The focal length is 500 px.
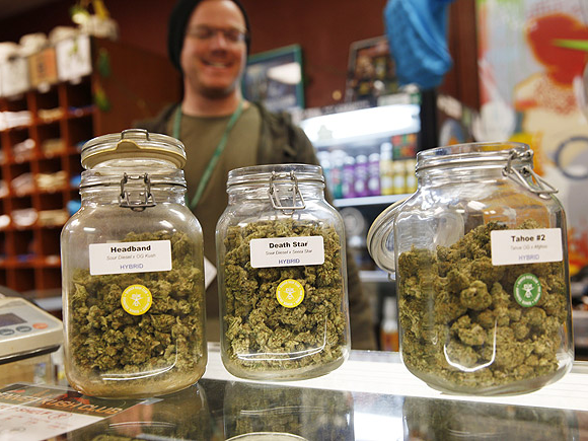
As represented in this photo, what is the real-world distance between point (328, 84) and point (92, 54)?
184 cm

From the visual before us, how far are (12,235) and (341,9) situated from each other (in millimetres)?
3597

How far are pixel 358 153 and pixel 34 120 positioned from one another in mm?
3041

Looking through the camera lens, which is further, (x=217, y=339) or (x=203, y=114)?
(x=203, y=114)

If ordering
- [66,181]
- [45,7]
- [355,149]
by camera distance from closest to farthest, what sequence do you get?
[355,149]
[66,181]
[45,7]

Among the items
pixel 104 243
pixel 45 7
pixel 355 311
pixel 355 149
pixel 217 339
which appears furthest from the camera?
pixel 45 7

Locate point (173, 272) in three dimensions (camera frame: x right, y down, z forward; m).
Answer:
(-0.16, 0.07, 0.68)

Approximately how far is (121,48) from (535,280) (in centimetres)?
405

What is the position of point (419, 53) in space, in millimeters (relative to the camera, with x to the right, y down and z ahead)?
(566, -756, 2276)

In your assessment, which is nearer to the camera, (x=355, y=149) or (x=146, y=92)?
(x=355, y=149)

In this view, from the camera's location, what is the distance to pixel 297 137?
1579 millimetres

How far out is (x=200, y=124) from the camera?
163 cm

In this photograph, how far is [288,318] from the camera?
68 cm

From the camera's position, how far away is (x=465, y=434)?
551mm

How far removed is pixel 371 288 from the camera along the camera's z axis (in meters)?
2.67

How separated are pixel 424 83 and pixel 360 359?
1853 mm

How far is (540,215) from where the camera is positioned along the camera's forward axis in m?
0.64

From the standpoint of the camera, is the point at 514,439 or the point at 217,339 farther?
the point at 217,339

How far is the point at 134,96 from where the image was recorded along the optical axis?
408 centimetres

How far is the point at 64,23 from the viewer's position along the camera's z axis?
4.91 m

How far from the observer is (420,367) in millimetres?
653

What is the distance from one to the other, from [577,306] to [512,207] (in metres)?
2.07

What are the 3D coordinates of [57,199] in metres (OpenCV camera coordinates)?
(-2.15, -0.19, 4.51)
